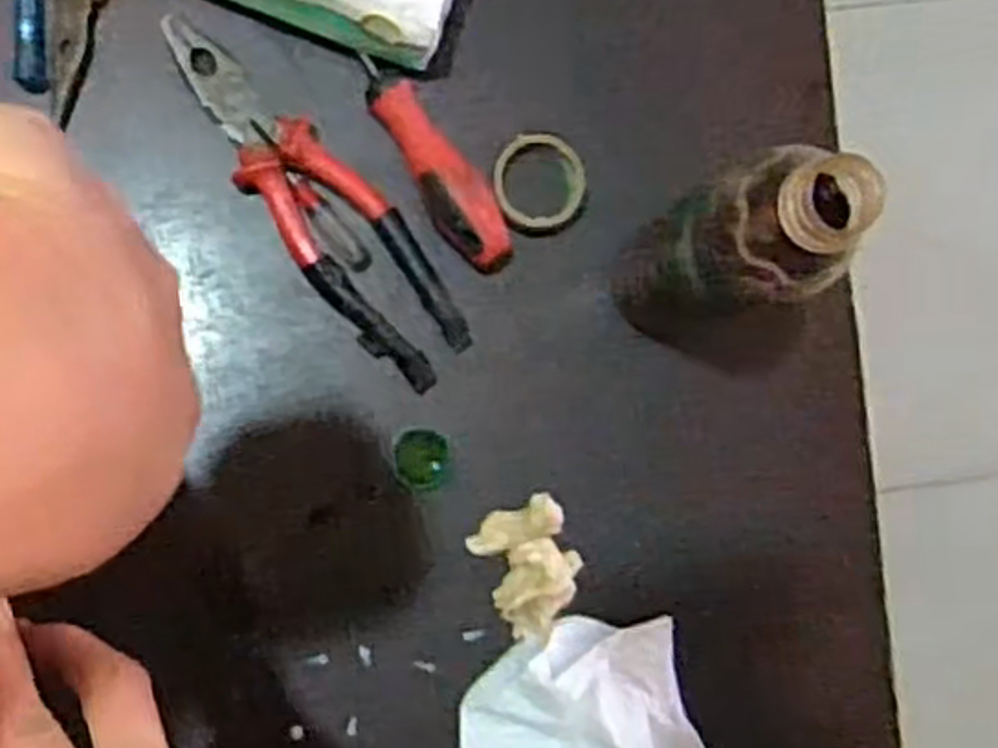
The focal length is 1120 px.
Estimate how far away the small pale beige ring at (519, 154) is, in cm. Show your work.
Edge pixels: (539, 132), (539, 237)
Real size across the view ~ 5.3 cm
Size in pixels = 237 - 132 = 105 px
Depth = focal length * real size / size in pixels = 1120 * 5.3 / 105 = 56.5 cm
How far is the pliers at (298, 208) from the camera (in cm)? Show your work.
Edge pixels: (168, 15), (455, 351)
Real size across the view ~ 22.1 cm
Size in pixels = sqrt((455 - 168)**2 + (351 - 15)**2) = 442 px
Depth = focal length * real size / size in pixels = 1120 * 22.1 / 442 = 56.0 cm
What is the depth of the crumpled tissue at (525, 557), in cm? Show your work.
Edge pixels: (489, 513), (547, 637)
Real size across the view ~ 7.1 cm
Size in pixels = sqrt((547 - 489)**2 + (637 - 513)**2) = 137 px
Depth = focal length * real size / size in pixels = 1120 * 7.1 / 137 = 58.0 cm
